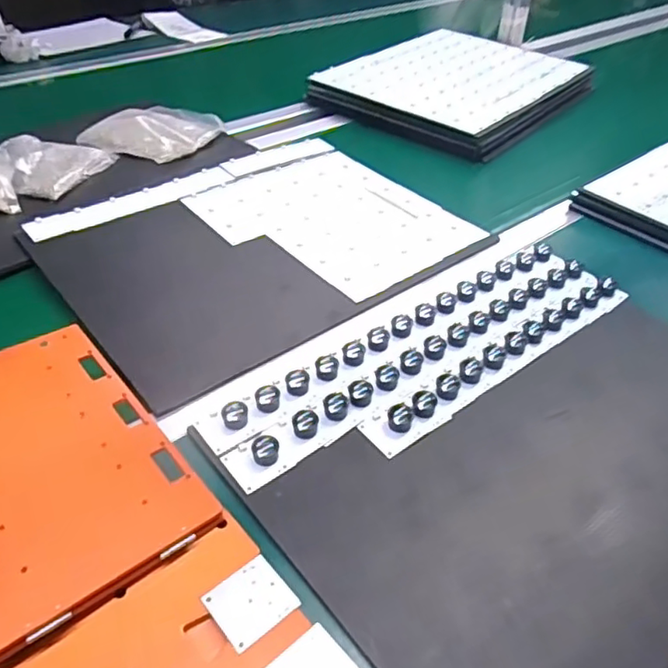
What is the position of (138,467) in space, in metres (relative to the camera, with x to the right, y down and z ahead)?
(-0.141, 0.096, 0.437)

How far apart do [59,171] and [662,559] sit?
2.712ft

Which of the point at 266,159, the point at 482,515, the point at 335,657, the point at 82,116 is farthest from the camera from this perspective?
the point at 82,116

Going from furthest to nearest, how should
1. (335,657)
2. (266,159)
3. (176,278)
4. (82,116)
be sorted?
(82,116)
(266,159)
(176,278)
(335,657)

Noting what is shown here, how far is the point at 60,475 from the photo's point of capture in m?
0.42

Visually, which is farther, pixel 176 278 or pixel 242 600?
pixel 176 278

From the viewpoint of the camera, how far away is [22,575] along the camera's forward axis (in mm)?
370

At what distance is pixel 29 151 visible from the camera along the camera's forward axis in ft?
2.87

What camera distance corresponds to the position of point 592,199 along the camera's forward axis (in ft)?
2.68

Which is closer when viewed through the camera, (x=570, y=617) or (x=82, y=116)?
(x=570, y=617)

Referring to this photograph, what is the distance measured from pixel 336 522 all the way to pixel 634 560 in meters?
0.23

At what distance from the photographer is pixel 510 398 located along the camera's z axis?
1.857ft

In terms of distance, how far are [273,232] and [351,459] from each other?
13.91 inches

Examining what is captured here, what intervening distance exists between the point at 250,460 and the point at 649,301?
541 millimetres

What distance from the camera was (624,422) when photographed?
563 millimetres

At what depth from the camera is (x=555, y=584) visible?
1.427 ft

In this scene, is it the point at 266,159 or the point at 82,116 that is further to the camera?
the point at 82,116

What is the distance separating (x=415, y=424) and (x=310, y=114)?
2.312 ft

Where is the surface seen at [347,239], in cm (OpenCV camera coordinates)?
(1.7, -11.9, 76.0)

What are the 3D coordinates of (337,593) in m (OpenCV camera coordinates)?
(0.002, 0.181, 0.423)

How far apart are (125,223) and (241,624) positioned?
1.772 ft

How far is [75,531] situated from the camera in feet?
1.30

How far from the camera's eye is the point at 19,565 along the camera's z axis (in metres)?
0.37
